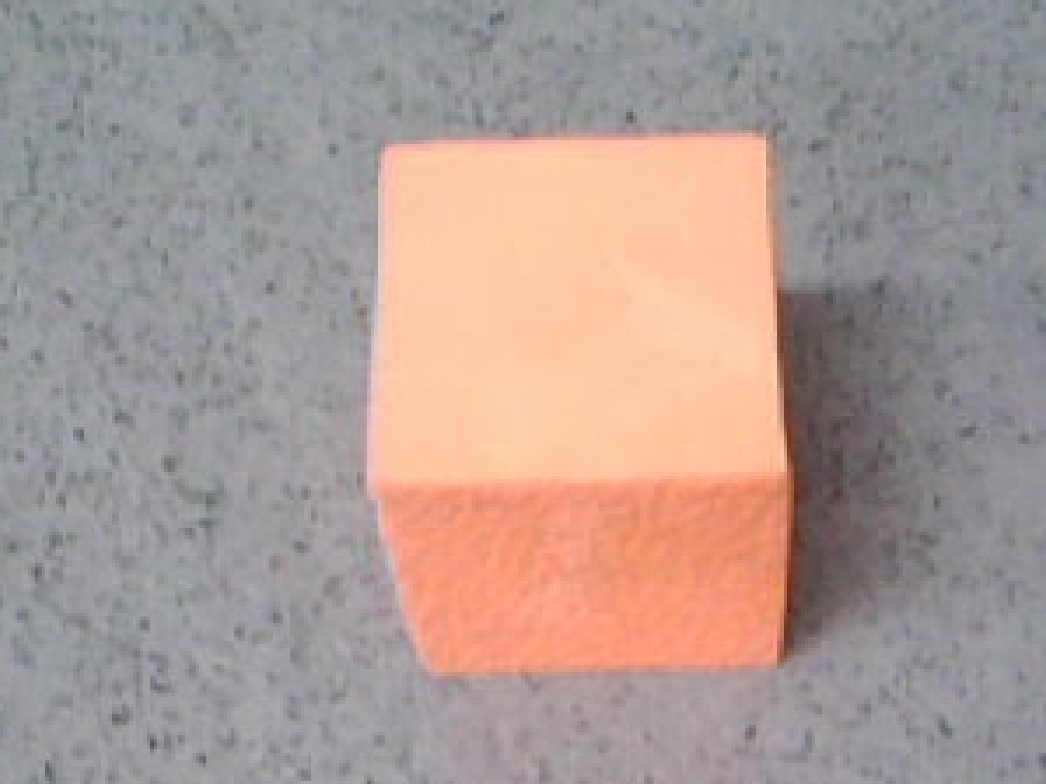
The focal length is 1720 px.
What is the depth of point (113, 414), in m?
0.313
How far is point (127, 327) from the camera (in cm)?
32.4
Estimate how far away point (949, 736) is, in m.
0.279
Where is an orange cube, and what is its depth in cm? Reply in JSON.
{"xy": [578, 383], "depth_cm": 24.2}
